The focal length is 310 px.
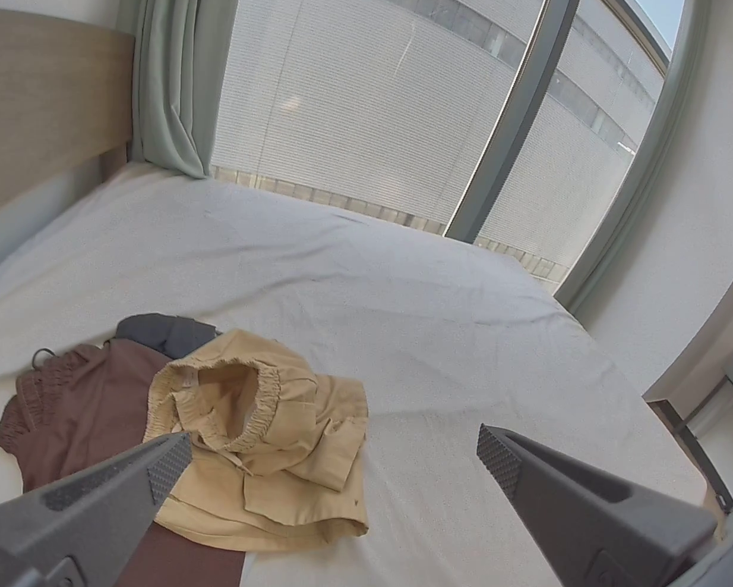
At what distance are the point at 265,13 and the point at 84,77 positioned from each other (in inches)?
28.93

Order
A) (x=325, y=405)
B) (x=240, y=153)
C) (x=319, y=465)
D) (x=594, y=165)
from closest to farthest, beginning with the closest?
(x=319, y=465) → (x=325, y=405) → (x=240, y=153) → (x=594, y=165)

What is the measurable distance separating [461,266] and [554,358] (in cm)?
50.4

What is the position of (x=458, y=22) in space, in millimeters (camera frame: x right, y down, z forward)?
(443, -1178, 1057)

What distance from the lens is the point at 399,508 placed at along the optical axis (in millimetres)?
375

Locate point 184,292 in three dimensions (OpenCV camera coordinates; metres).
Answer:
(-0.341, 0.001, 0.518)

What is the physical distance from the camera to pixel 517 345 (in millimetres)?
875

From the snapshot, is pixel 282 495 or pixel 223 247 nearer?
pixel 282 495

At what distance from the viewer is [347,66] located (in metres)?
1.086

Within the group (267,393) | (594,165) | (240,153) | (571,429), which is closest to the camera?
(267,393)

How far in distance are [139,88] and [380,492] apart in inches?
50.55

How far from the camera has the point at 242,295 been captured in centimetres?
58.8

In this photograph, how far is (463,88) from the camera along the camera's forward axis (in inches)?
48.91

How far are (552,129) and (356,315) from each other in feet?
4.925

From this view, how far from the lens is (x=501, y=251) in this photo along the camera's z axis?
174.5cm

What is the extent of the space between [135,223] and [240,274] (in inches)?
12.55

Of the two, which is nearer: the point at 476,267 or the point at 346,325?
the point at 346,325

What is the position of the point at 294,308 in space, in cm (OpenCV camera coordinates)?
(-14.8, 3.3, 62.7)

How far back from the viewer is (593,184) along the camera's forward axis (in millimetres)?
1625

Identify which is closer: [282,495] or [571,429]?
[282,495]

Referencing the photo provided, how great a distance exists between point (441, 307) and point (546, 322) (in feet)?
1.786

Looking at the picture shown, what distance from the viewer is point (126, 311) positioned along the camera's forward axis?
42.1 centimetres

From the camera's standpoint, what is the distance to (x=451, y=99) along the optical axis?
1.262 m
